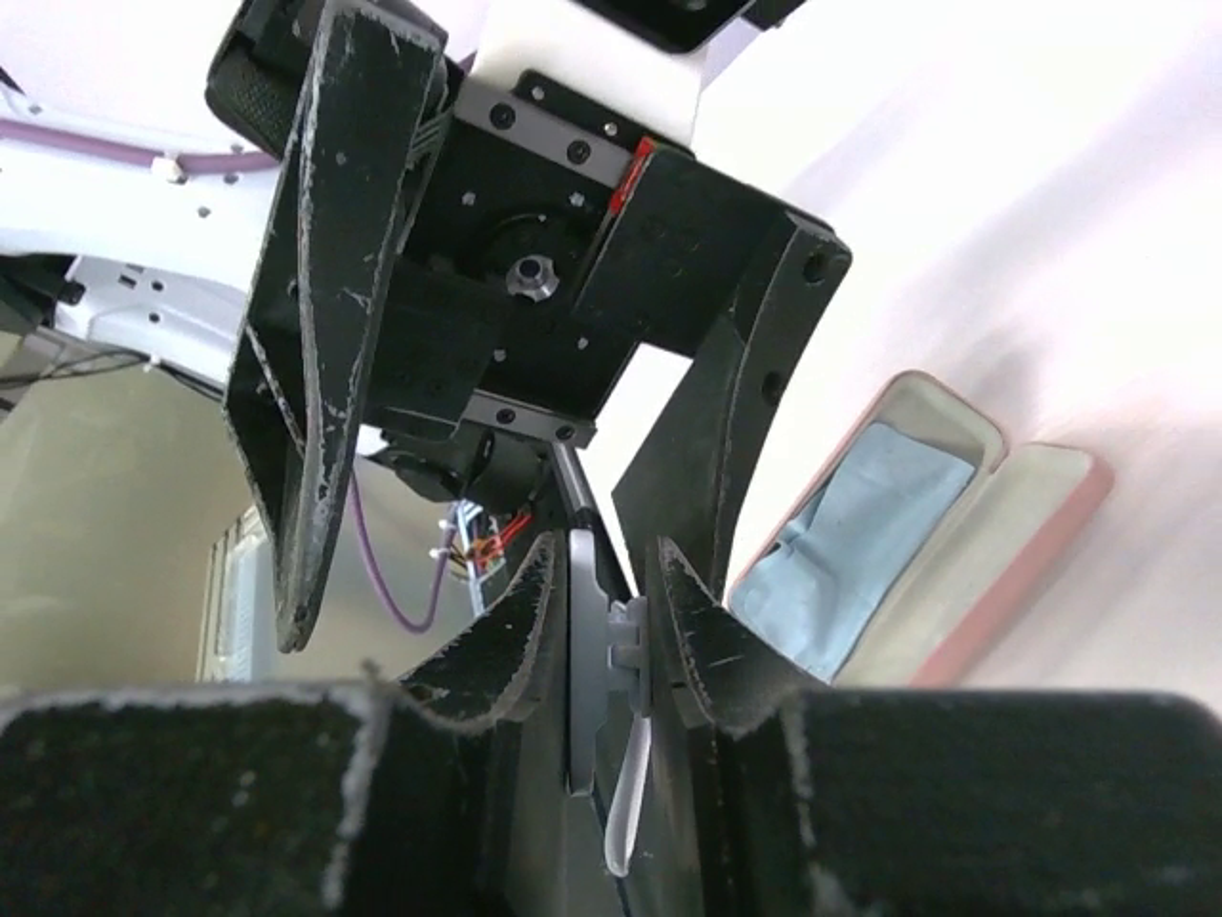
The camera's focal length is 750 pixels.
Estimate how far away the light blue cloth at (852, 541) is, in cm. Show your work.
Actual span ≈ 5.8 cm
Endpoints: (805, 509), (899, 574)
Span in the image = √((899 - 805)² + (574 - 509)²) = 114 px
Depth = focal length · actual span / span in the image = 750 · 5.8 / 114 = 38.2 cm
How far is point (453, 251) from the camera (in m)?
0.20
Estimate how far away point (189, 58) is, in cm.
59.1
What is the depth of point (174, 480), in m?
2.00
